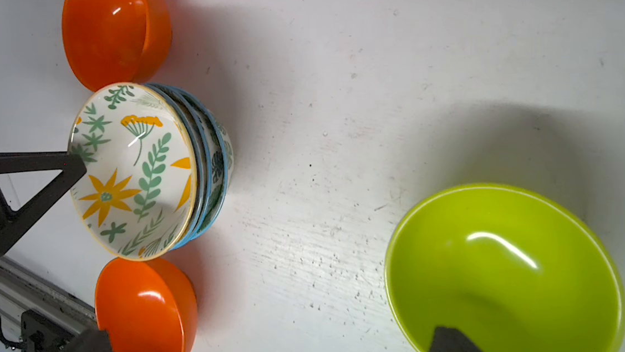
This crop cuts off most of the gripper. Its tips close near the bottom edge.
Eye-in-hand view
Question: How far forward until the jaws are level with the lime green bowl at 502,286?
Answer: ~0.110 metres

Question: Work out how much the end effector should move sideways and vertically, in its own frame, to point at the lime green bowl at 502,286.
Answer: Right: 0.147 metres and down: 0.097 metres

